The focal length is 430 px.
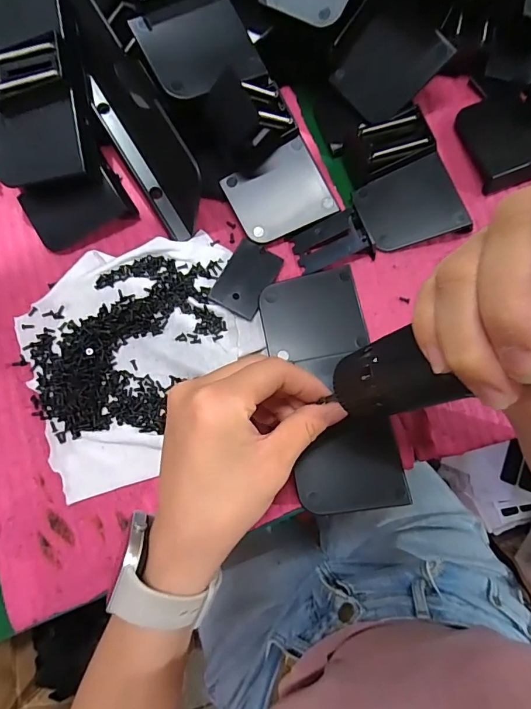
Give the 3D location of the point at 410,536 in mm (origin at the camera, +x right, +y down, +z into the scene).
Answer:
(162, 203, 475)

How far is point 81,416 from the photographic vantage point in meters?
0.299

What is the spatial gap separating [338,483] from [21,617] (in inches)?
8.95

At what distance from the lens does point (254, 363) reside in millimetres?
220

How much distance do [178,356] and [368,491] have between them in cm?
16.1

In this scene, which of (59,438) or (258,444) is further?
(59,438)

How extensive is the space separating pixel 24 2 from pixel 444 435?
17.01 inches

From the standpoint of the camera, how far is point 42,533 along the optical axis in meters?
0.292

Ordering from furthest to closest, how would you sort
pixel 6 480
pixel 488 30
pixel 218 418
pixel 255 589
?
pixel 255 589 > pixel 488 30 > pixel 6 480 > pixel 218 418

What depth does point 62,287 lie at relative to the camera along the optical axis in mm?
329

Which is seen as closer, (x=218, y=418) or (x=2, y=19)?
(x=218, y=418)

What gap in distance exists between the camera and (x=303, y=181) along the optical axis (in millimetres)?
325

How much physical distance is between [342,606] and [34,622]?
259 millimetres

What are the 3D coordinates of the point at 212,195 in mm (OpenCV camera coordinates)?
(-43, -127, 347)

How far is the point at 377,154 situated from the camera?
322 mm

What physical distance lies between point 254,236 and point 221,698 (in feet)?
1.597

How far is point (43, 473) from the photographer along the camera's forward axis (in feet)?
0.982

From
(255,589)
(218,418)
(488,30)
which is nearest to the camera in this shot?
(218,418)

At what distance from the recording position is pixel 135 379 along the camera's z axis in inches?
12.22

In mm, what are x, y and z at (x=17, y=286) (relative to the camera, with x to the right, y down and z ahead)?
(-192, -52, 334)

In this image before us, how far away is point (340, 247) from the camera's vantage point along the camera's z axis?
32.4 centimetres

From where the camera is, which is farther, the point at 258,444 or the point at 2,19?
the point at 2,19

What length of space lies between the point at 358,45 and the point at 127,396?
0.312 metres
